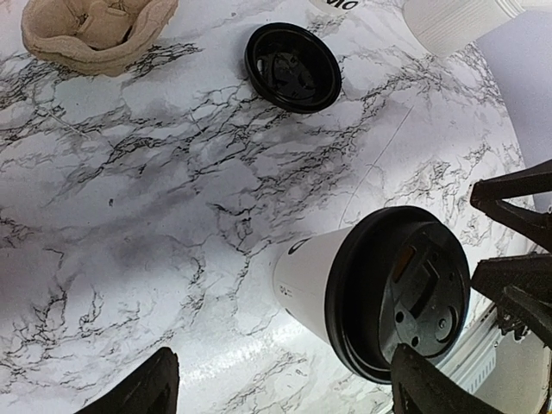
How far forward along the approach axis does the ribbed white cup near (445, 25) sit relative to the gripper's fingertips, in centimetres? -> 30.6
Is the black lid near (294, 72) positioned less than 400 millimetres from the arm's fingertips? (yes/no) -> Yes
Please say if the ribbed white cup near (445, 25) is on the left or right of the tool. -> right
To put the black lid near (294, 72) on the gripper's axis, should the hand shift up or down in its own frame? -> up
